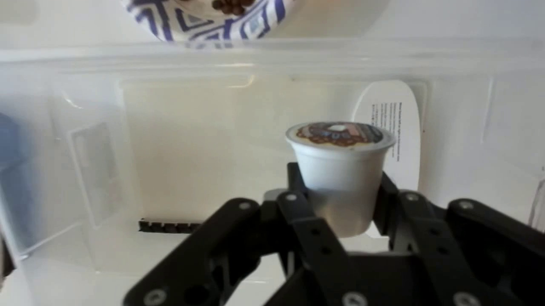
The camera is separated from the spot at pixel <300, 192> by 0.133 metres.
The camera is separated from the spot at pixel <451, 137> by 0.286 metres.
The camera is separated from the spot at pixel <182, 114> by 0.299 metres.
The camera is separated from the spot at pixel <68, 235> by 0.352 metres.
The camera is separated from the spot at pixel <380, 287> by 0.083 metres.
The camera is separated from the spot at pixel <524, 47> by 0.259 metres.
